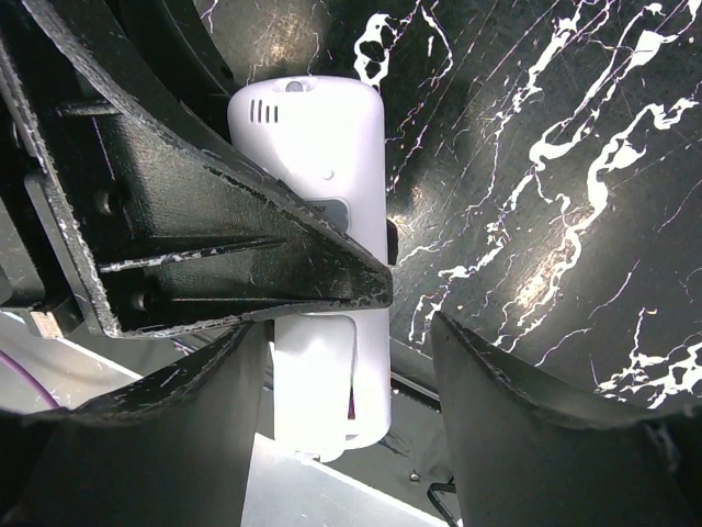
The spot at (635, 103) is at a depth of 10.2 inches.
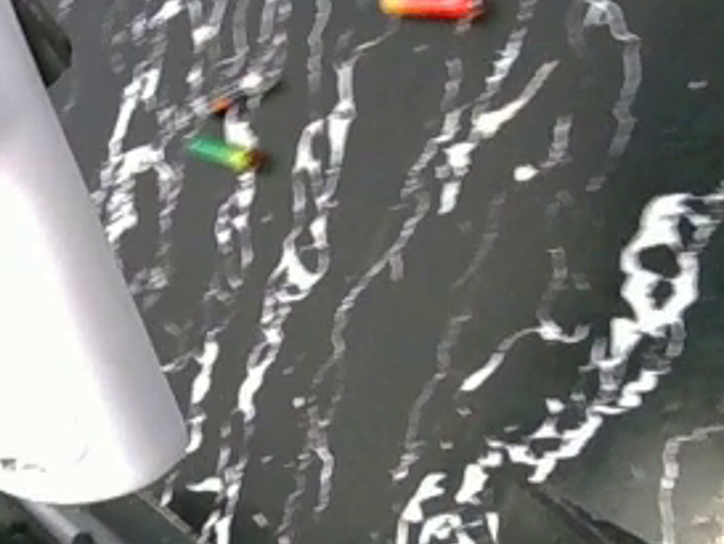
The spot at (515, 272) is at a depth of 14.8 inches.
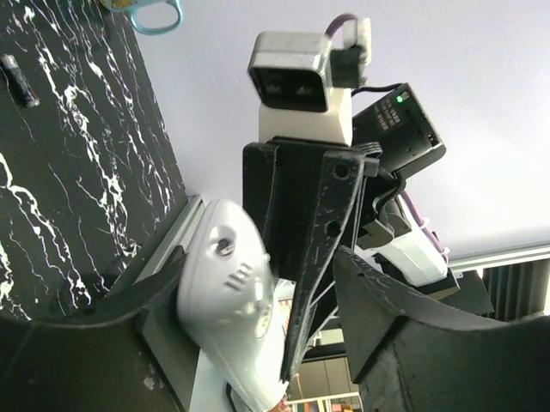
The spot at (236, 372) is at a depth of 4.8 inches.
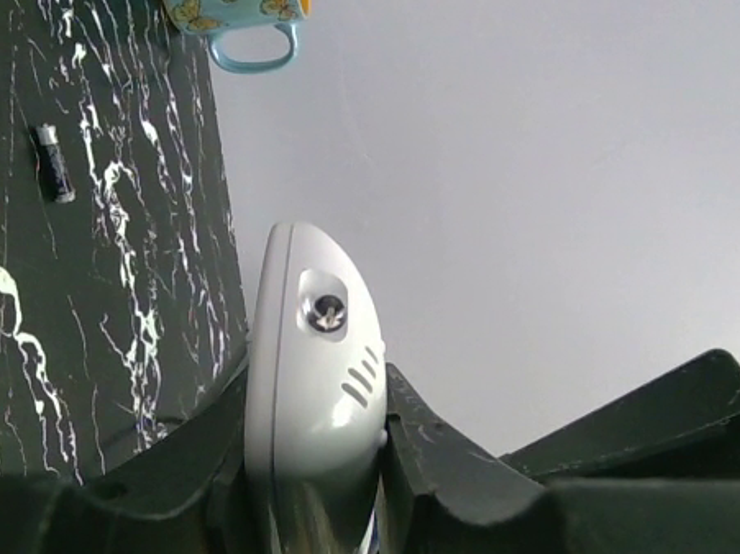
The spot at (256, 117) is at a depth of 28.3 inches.
